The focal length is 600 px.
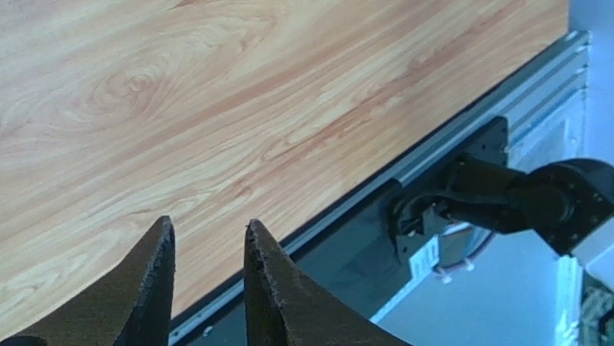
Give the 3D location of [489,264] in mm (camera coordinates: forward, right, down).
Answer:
(752, 211, 108)

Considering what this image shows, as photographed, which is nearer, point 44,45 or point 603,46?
point 44,45

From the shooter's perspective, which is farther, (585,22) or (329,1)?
(585,22)

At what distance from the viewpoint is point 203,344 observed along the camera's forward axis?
0.435 metres

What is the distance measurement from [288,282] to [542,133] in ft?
2.357

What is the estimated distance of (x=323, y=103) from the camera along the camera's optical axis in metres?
0.465

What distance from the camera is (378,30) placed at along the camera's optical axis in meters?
0.491

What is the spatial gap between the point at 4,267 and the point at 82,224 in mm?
50

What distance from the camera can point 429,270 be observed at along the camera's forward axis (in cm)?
64.9

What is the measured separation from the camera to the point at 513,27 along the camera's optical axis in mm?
654

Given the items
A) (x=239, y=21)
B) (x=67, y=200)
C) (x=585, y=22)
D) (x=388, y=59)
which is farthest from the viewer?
(x=585, y=22)

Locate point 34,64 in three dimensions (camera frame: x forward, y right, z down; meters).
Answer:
(0.290, -0.142, -0.056)

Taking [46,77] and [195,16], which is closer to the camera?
[46,77]

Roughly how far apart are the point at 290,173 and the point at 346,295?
148 millimetres

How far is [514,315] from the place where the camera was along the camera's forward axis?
854 millimetres

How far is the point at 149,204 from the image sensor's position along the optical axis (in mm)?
368

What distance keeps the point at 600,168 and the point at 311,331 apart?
53.2cm

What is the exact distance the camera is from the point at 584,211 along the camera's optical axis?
1.710 feet

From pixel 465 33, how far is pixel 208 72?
306 millimetres

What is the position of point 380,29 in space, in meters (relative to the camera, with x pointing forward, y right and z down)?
(0.493, 0.057, -0.116)

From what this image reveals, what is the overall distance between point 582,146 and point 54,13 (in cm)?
76.0

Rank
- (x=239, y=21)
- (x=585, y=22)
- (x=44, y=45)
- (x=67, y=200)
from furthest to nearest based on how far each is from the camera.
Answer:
1. (x=585, y=22)
2. (x=239, y=21)
3. (x=67, y=200)
4. (x=44, y=45)

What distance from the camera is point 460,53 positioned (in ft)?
1.933
